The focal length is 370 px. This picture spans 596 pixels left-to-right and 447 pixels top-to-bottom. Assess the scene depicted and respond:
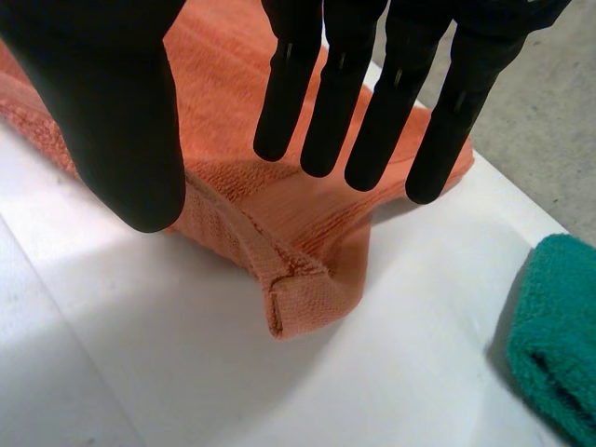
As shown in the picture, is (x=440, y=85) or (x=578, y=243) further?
(x=440, y=85)

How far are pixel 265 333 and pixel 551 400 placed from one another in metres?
0.143

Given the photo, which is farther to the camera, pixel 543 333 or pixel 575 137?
pixel 575 137

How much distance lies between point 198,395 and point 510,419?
14.8cm

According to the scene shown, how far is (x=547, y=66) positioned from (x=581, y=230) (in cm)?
21.8

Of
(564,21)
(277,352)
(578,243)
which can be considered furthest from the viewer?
(564,21)

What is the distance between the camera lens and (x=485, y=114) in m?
0.509

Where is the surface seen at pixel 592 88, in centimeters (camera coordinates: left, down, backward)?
(-35.7, -15.9, -43.5)

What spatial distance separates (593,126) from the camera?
1.460 ft

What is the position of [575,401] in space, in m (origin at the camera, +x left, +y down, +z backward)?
(-0.131, 0.085, -0.170)

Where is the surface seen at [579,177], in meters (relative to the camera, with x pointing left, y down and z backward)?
(-0.366, -0.055, -0.467)

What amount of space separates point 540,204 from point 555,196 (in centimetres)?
2.0

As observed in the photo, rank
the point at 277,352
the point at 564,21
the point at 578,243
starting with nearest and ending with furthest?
the point at 277,352, the point at 578,243, the point at 564,21

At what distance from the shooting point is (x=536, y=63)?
46.1 cm

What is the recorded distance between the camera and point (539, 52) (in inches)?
17.93

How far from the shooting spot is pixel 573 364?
16.6 centimetres

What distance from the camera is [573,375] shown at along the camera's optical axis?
0.541 ft

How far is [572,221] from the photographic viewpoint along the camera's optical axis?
0.485 metres

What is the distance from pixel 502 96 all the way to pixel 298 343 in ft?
1.599

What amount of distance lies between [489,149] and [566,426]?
0.424 metres

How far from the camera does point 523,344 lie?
0.178 m

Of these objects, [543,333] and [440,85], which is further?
[440,85]

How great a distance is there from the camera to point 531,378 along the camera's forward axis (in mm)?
177
